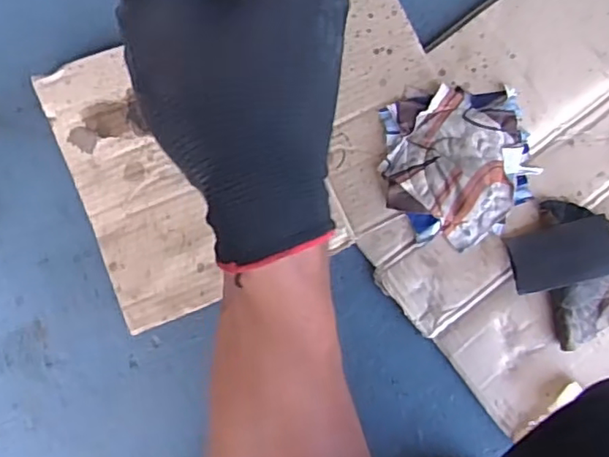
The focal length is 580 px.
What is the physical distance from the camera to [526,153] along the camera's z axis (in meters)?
0.657

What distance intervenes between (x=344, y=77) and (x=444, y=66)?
120 mm

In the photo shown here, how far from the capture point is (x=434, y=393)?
2.083ft

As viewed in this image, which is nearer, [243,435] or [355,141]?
[243,435]

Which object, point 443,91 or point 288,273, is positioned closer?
point 288,273

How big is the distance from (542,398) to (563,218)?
0.684 ft

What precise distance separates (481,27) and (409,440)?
1.629 ft

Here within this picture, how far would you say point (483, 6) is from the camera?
2.271ft

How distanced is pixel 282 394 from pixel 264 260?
0.232ft

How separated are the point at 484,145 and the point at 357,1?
0.238 metres

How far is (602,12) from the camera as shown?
665 mm

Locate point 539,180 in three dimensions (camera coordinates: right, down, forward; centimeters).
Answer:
(28.4, -5.8, 65.5)

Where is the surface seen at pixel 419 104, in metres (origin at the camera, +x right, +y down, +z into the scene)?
(0.138, -0.146, 0.667)

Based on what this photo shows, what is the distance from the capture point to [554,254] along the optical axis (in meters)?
0.618

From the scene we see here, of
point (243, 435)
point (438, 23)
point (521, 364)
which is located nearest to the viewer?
point (243, 435)

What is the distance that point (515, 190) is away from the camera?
2.147ft

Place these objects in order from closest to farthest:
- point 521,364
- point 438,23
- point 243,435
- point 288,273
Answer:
point 288,273
point 243,435
point 521,364
point 438,23

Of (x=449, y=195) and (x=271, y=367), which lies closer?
(x=271, y=367)

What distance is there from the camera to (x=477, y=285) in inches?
25.41

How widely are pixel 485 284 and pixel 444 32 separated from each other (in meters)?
0.310

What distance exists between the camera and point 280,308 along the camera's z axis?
24.3cm

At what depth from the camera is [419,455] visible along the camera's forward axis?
2.027 ft

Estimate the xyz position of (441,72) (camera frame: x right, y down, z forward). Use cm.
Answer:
(16.7, -18.7, 67.4)
